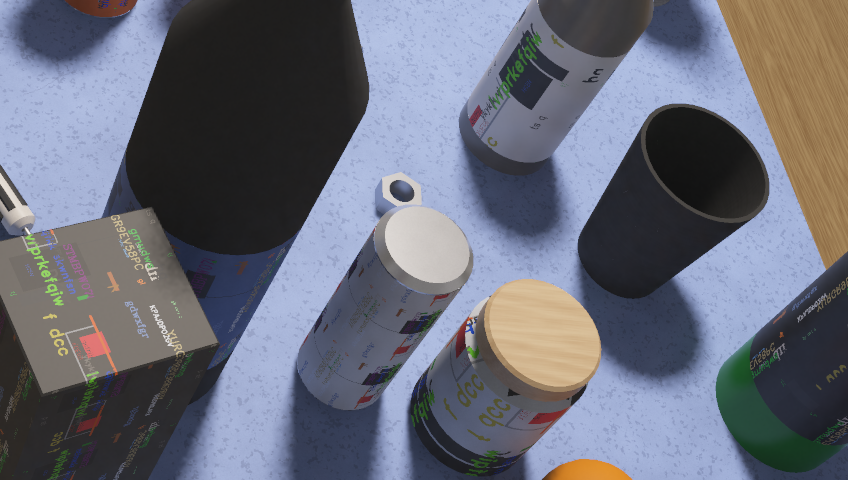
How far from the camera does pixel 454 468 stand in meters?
0.780

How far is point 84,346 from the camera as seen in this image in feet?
1.735

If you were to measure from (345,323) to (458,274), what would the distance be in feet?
0.234

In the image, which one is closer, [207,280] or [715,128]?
[207,280]

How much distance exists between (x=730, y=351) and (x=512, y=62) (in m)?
0.238

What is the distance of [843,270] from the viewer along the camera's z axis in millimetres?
795

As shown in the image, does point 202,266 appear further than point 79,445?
Yes

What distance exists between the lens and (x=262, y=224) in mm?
606

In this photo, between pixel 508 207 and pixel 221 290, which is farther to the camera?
pixel 508 207

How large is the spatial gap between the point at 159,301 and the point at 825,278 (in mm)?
426

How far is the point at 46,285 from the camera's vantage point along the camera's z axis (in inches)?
21.15

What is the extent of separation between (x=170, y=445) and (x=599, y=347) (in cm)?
23.0

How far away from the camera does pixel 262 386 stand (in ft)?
2.533

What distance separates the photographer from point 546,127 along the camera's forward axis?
89.3 cm

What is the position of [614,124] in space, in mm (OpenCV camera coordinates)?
(135, -82, 998)

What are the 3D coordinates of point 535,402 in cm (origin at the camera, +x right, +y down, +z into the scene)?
(5.7, 8.4, 72.4)

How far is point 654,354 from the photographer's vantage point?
35.14 inches
